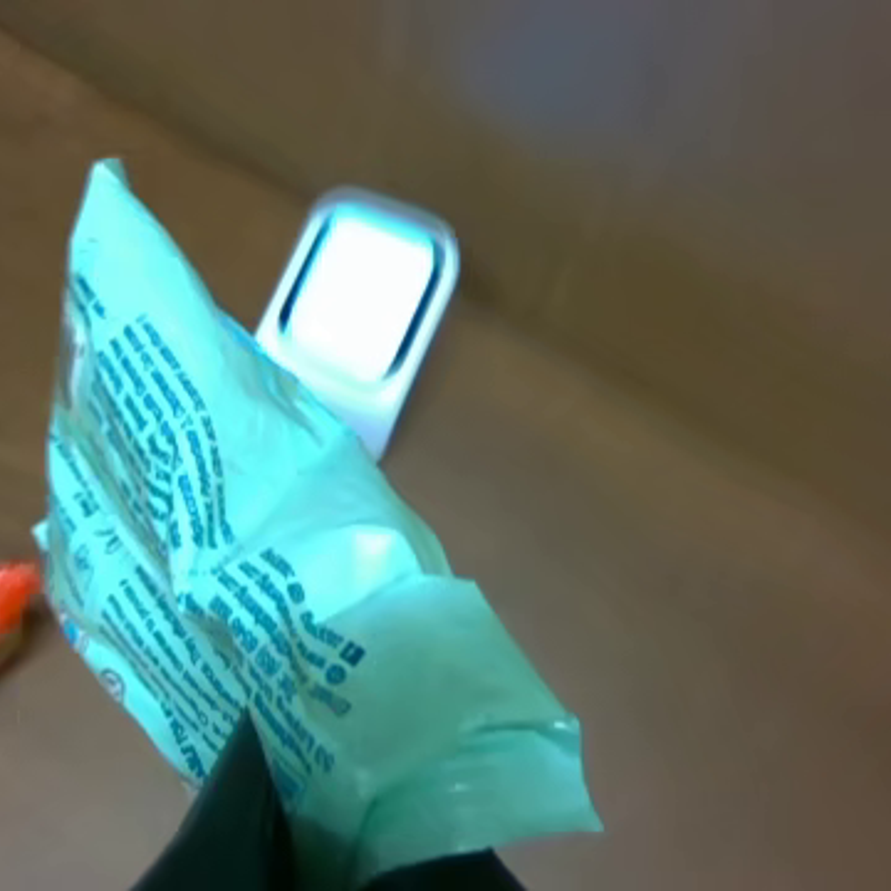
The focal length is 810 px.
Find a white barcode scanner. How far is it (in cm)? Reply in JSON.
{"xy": [350, 322], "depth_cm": 43.6}
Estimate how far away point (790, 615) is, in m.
0.456
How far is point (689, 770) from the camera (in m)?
0.411
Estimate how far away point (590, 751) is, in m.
0.412
